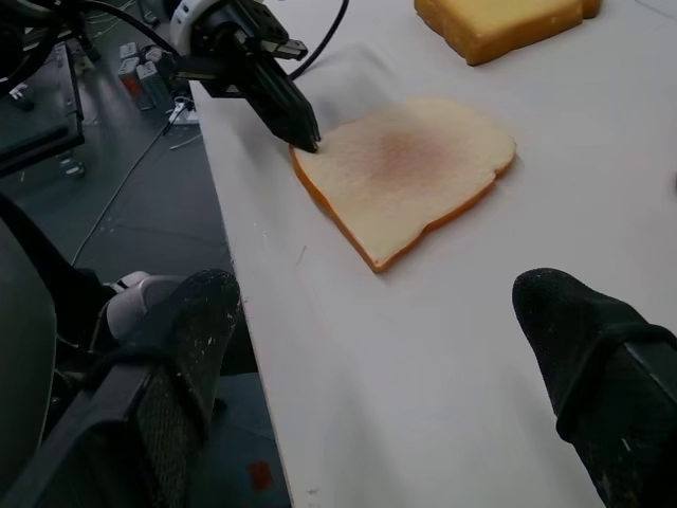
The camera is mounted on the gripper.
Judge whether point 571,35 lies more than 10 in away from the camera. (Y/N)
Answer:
Y
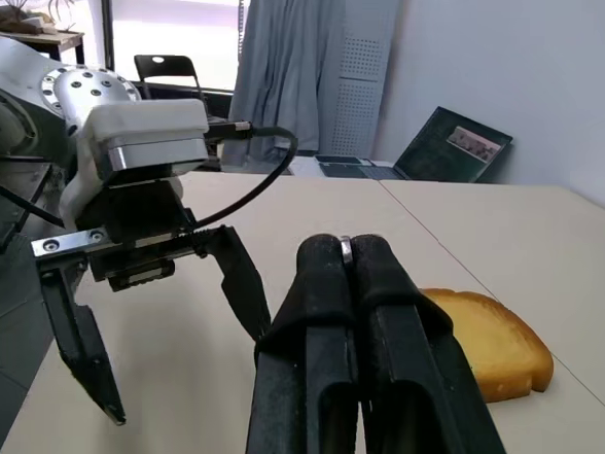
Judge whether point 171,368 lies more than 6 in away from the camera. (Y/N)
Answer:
Y
